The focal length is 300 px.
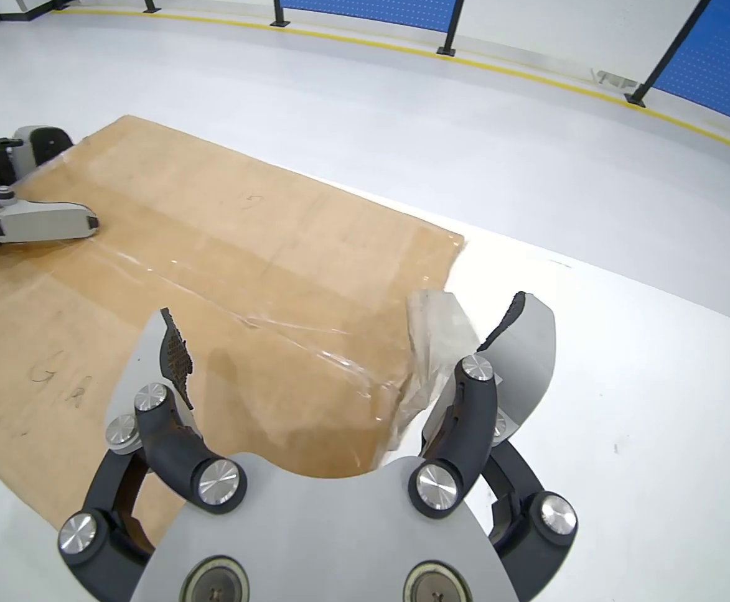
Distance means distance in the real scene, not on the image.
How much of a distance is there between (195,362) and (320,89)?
7.167ft

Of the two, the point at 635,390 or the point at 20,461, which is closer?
the point at 20,461

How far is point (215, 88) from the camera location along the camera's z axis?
174.0 centimetres

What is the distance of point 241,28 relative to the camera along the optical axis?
87.53 inches

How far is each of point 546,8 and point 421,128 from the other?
51.95 inches

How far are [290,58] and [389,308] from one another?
101.88 inches

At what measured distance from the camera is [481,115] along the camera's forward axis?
180.3 centimetres

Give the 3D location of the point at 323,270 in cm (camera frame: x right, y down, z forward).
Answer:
(-2.8, -1.8, 18.4)

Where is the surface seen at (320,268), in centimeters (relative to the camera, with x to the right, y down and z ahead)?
(-3.0, -1.9, 18.4)

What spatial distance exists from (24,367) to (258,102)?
6.730ft

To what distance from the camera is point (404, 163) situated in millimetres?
1512

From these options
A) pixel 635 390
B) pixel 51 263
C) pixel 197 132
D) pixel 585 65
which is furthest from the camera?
pixel 585 65

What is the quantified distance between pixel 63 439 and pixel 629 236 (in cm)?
190.7

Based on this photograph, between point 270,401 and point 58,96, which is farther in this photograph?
point 58,96

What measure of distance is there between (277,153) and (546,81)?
212.1cm

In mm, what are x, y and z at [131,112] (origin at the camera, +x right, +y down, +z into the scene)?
(-1385, -1109, 1560)

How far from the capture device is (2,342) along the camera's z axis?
0.456 feet

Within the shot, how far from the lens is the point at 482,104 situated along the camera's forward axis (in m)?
1.869

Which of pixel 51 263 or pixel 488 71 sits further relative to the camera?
pixel 488 71

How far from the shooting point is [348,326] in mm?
170

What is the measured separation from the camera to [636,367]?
0.357 m

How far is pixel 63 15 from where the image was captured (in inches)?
88.51

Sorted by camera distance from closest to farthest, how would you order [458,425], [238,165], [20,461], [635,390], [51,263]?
[458,425], [20,461], [51,263], [238,165], [635,390]
